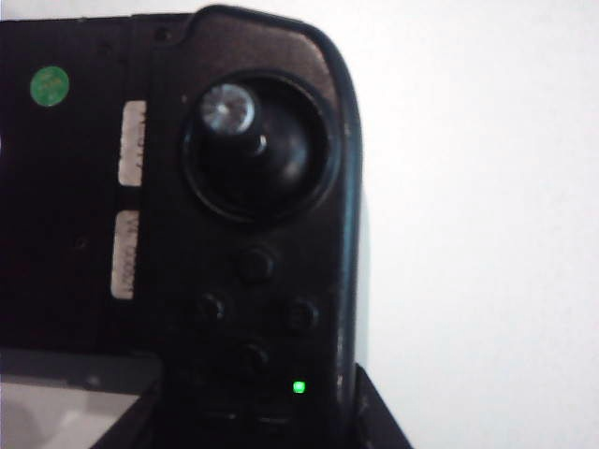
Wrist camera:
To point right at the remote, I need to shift 2 cm left and 5 cm up.
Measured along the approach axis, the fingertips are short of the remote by 2 cm.
